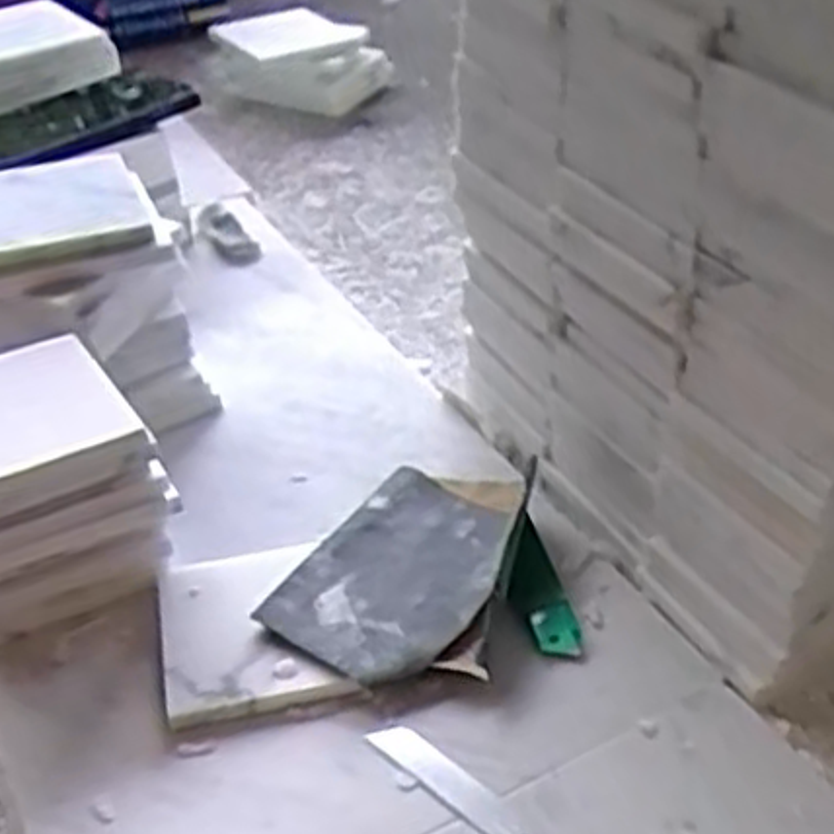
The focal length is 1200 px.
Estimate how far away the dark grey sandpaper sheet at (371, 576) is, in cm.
61.0
